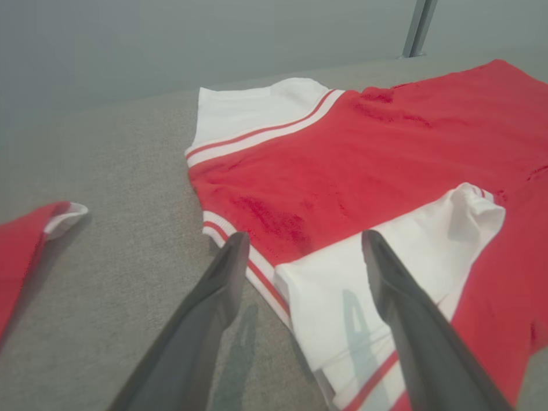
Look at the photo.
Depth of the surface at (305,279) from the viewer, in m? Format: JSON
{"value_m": 0.136}
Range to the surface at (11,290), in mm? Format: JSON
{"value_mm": 144}
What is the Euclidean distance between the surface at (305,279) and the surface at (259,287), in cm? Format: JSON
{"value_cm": 2.8}
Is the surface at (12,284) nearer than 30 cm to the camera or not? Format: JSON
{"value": true}
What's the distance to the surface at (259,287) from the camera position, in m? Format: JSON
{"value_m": 0.150}
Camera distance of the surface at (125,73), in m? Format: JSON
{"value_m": 0.542}
